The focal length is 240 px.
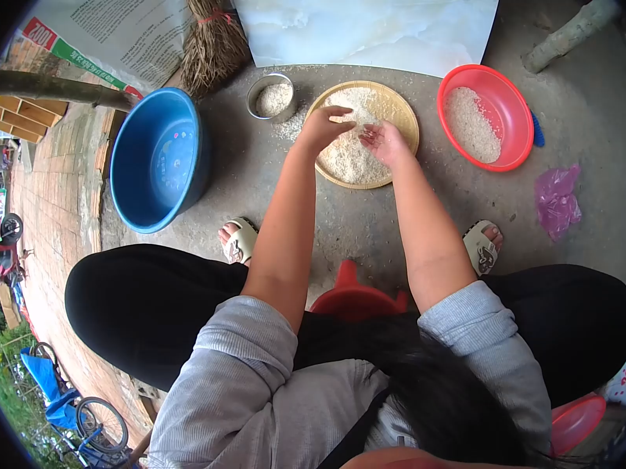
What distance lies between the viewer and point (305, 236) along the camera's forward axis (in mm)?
337

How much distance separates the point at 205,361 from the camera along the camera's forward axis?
6.86 inches

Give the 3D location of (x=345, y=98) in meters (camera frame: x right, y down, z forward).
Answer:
(0.076, -0.329, 0.513)

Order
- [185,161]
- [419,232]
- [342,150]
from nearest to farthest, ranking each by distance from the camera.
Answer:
1. [419,232]
2. [342,150]
3. [185,161]

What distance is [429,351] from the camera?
0.600 feet

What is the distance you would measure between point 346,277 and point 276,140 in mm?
377

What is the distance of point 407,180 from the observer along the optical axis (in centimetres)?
35.5

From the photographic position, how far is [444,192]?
1.660 ft

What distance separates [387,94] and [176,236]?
0.729m

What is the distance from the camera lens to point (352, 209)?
56.6 cm

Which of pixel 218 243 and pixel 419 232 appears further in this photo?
pixel 218 243

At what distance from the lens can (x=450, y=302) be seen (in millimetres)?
203

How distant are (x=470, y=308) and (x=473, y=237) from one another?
35.8 centimetres

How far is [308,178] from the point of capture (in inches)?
14.25

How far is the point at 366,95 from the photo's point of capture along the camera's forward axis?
50.5 centimetres

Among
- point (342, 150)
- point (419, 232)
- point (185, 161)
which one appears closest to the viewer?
point (419, 232)

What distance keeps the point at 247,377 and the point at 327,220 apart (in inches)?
17.62

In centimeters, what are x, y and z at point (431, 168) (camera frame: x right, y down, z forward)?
(27.9, -15.7, 50.8)

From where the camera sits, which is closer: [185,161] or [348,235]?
[348,235]

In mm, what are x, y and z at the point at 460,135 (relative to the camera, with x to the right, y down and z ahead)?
(344, -233, 454)

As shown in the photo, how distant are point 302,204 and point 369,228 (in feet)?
0.886

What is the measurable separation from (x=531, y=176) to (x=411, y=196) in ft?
1.562
